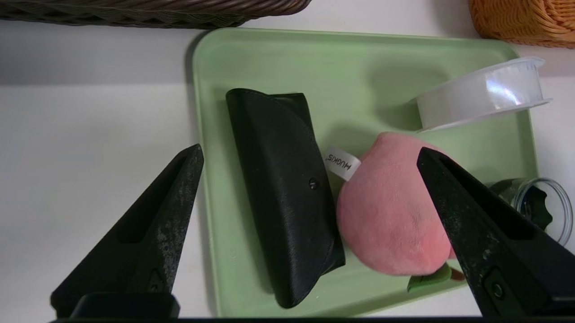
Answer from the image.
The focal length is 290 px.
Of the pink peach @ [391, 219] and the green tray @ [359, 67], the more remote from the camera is the green tray.
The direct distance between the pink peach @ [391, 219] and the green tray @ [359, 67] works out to 17 centimeters.
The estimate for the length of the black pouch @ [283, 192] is 16 centimeters.
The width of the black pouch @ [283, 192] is 7 centimeters.
